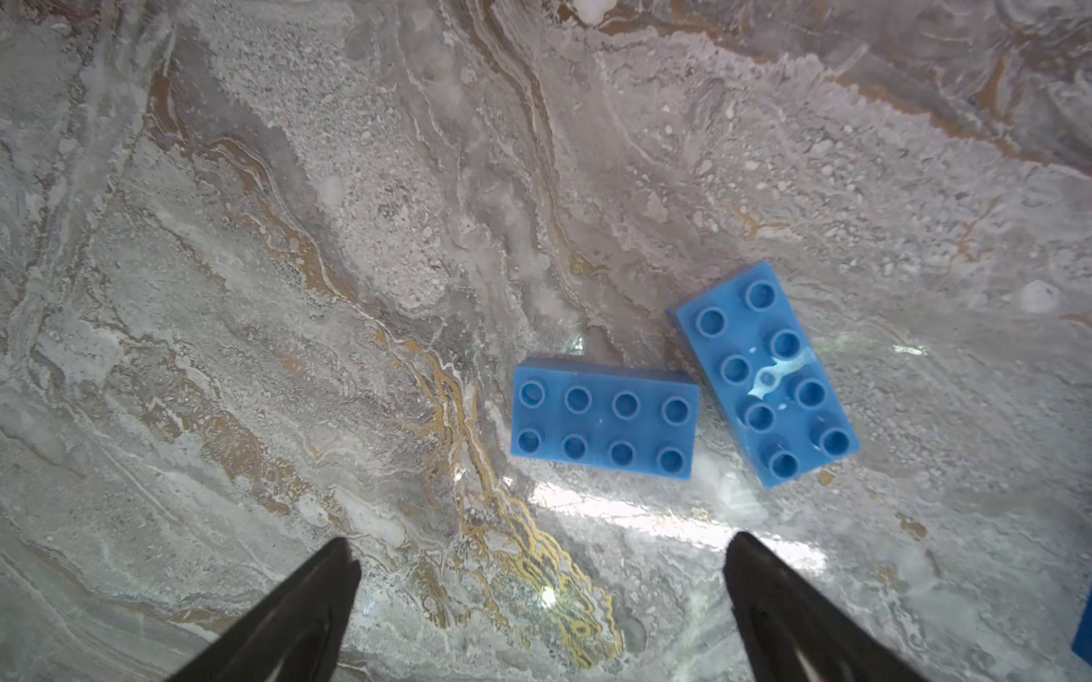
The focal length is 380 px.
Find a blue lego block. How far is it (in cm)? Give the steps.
Location: (608, 418)
Edges: (513, 405), (695, 428)
Span in the image = sqrt((695 - 513)^2 + (428 - 405)^2) = 183 px
Physical span ≈ 6.3 cm
Depth = focal length * physical span / span in the image = 380 * 6.3 / 183 = 13.1 cm
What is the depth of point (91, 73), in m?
0.178
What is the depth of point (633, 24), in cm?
13.7
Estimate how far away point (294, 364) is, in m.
0.174
